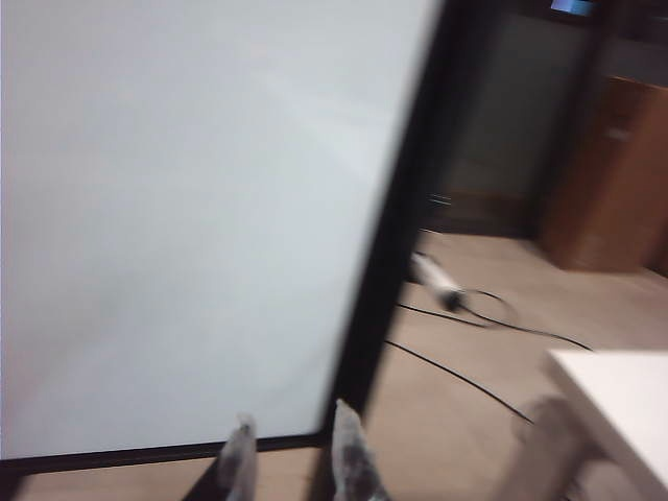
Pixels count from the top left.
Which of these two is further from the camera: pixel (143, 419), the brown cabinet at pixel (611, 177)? the brown cabinet at pixel (611, 177)
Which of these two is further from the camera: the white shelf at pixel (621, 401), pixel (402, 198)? the white shelf at pixel (621, 401)
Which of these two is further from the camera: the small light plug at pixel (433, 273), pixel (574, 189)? pixel (574, 189)
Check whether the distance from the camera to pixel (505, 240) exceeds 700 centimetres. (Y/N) N
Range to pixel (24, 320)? 28.8 centimetres
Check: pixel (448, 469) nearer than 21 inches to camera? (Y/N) N
